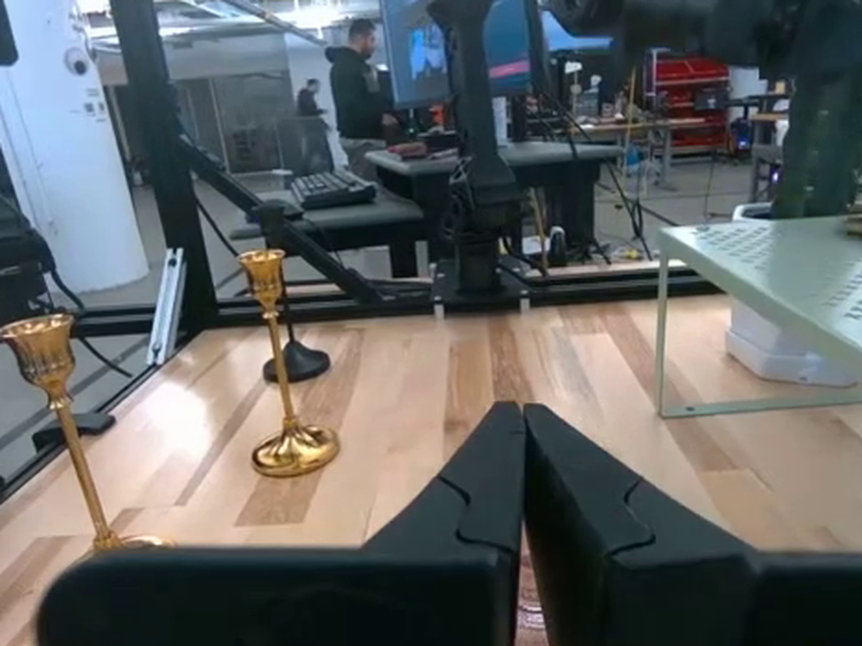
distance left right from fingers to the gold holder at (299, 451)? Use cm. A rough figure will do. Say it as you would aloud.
left fourteen centimetres
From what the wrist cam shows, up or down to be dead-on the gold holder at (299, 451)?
down
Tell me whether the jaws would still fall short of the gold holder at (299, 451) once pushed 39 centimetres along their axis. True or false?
false
